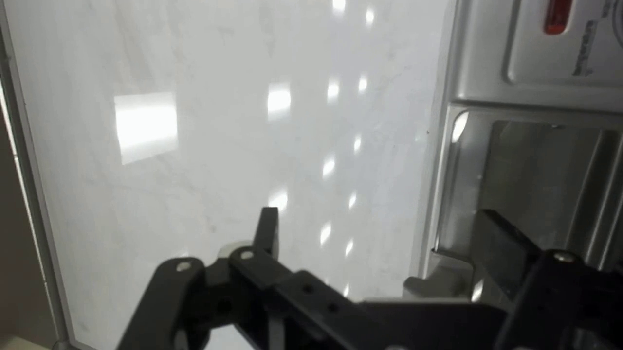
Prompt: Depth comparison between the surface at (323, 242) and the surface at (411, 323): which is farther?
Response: surface at (323, 242)

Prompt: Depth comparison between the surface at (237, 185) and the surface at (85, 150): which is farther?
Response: surface at (85, 150)

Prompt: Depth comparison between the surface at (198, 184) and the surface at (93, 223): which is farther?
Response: surface at (93, 223)

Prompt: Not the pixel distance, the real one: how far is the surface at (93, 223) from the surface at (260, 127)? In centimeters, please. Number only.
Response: 46.3

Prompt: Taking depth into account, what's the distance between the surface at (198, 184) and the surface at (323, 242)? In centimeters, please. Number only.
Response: 23.5

